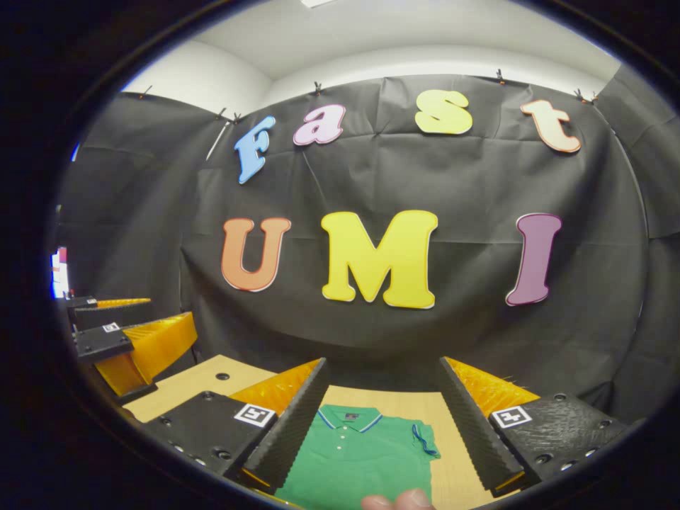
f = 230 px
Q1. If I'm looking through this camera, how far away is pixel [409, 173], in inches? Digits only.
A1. 24.5

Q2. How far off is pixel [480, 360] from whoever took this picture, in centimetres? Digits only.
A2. 54.7

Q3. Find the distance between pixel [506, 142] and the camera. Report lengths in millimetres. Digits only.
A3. 510

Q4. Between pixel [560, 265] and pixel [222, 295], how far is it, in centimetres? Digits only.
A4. 121.5

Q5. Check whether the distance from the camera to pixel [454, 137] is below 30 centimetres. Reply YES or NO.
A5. NO

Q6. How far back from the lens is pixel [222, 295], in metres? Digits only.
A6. 0.827

